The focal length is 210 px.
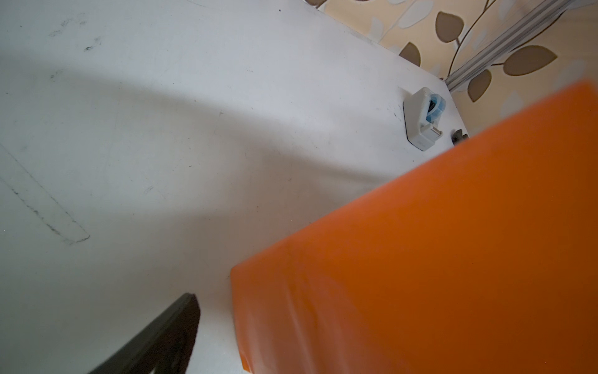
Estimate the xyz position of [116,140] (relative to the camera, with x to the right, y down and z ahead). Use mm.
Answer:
(-159, -38, 183)

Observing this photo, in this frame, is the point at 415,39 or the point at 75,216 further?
the point at 415,39

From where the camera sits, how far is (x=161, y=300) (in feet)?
0.520

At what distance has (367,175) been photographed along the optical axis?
31.9 cm

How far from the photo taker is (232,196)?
0.694 ft

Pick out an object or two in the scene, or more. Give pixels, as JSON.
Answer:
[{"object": "paper", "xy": [420, 258]}]

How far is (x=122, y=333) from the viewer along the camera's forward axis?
143mm

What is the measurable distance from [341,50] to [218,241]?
41.9 cm

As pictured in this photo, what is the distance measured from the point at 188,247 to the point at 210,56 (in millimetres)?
221

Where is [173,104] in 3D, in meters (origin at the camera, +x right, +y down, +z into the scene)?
(-0.130, -0.081, 0.218)

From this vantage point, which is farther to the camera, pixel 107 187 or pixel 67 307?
pixel 107 187

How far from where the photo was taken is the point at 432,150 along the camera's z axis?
45.0 centimetres

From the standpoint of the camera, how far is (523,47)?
21.83 inches

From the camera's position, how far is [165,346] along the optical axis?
0.072 meters

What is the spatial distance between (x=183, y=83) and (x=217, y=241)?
169 mm

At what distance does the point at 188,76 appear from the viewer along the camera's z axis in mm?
239

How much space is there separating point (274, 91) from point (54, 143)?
0.225 meters

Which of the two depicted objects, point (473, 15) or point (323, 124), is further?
point (473, 15)
